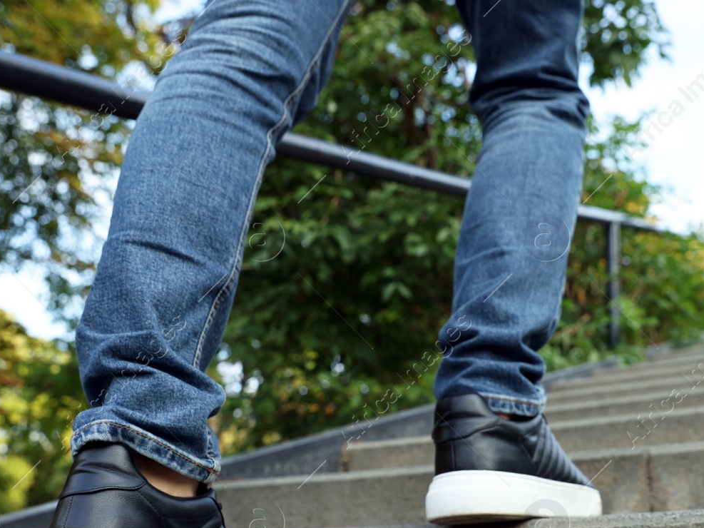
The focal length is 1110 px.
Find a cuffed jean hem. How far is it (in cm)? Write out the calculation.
Pixel: (145, 449)
Edges: (80, 428), (218, 471)
Size in pixels = √((218 - 80)² + (471 - 428)²) = 145 px
Physical size ≈ 11.1 cm
Depth = focal length · physical size / size in pixels = 1110 · 11.1 / 145 = 85.0 cm
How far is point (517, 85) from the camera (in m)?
1.187
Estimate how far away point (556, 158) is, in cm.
113.1
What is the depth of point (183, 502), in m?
0.885
